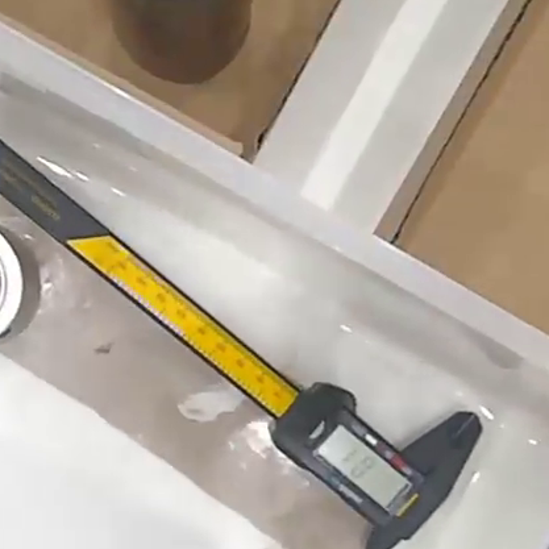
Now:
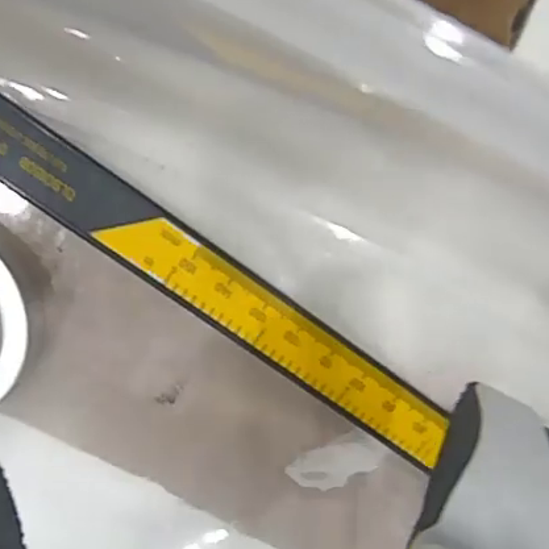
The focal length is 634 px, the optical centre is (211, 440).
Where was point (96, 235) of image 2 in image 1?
[70, 242]
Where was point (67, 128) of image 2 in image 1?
[60, 180]
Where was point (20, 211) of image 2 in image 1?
[27, 224]
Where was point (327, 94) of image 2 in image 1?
[209, 177]
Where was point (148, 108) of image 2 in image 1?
[107, 175]
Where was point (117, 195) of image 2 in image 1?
[84, 221]
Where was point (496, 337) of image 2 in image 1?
[310, 328]
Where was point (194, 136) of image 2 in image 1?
[132, 193]
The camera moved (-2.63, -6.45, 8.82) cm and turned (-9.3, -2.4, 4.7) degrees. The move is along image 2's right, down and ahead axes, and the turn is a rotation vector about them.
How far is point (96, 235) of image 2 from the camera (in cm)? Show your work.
Same point in image 1: (70, 242)
Lens distortion: small
Corrected for the turn = (70, 242) rotated by (9.3, 2.4, -4.7) degrees = (68, 137)
Disparity in y = 137 - 235 = -98 px
Pixels from centre = 137 - 440 = -303 px
Depth = (focal length * move down - pixels from centre * move ahead) / disparity = (634 * (-6.45) - (-303) * 8.82) / (-98) = (-4089.3 - (-2672.46)) / (-98) = -1416.84 / (-98) = 14.5 cm
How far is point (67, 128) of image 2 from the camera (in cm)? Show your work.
Same point in image 1: (60, 180)
Lens distortion: too large to triangulate
Depth by eye: about 13.9 cm
